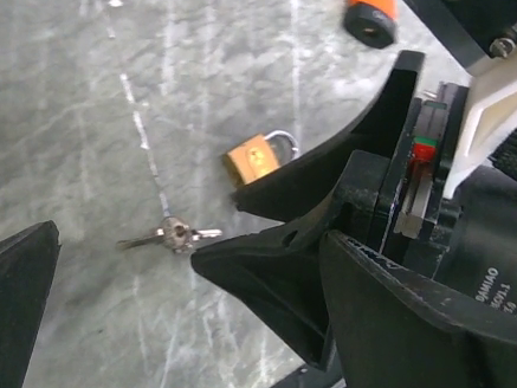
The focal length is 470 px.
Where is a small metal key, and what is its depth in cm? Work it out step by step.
Location: (175, 234)
Edges: (169, 247), (171, 216)
Apparent span = √((171 − 169)² + (247 − 216)²) = 31 px
True span ≈ 1.8 cm
Distance = focal length × true span / apparent span = 470 × 1.8 / 31 = 27.3 cm
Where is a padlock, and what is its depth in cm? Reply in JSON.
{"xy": [251, 160], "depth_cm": 29.4}
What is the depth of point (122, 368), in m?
0.247
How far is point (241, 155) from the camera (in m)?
0.291
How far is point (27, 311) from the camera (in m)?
0.127
